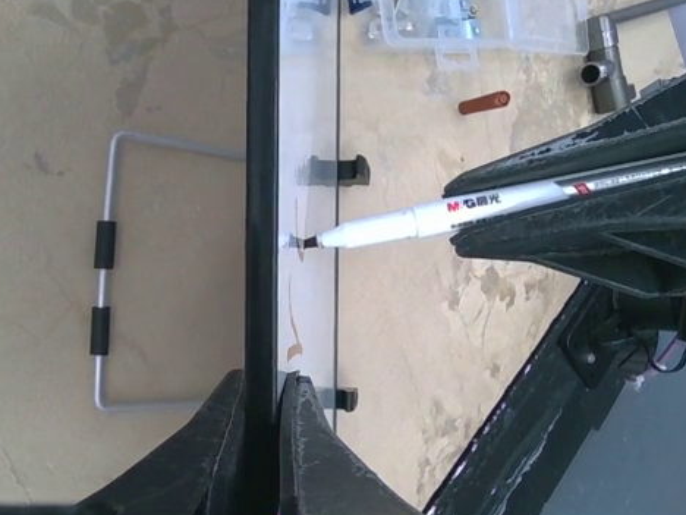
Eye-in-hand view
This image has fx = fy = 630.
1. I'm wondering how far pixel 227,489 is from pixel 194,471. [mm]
That's roughly 6 mm.
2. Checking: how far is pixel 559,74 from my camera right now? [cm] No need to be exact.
Around 60 cm.
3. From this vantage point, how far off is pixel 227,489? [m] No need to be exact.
Somewhere near 0.08 m.
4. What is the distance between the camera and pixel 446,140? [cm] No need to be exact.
Around 50 cm.
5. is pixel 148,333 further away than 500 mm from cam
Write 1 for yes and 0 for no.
0
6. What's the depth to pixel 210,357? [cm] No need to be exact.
I'd say 38 cm.
